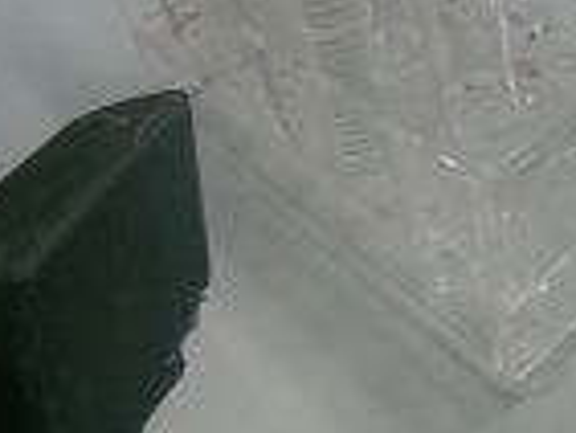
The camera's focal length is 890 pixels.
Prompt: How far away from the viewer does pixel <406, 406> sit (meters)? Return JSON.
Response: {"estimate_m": 0.204}

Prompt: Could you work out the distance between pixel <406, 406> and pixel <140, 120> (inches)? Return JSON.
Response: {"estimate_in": 5.1}

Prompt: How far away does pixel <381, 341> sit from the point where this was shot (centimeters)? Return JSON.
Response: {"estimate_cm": 21.6}

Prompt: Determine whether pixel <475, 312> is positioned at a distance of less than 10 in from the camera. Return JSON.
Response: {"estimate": true}

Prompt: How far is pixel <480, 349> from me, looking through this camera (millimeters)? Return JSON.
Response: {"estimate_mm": 201}

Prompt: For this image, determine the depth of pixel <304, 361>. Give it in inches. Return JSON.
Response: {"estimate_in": 8.6}

